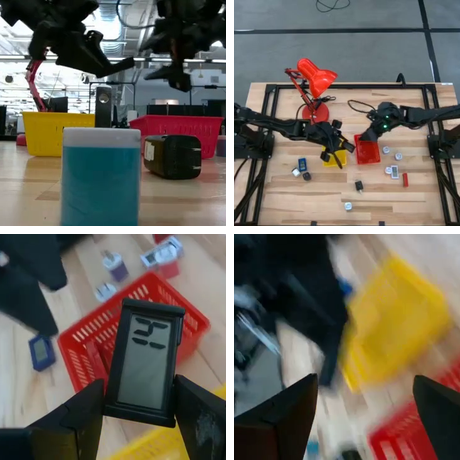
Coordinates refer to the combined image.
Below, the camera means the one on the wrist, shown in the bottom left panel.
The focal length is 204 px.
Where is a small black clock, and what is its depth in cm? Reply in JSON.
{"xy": [144, 362], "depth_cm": 10.4}
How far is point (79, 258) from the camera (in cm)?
43.3
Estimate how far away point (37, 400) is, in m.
0.31
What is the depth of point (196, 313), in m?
0.20
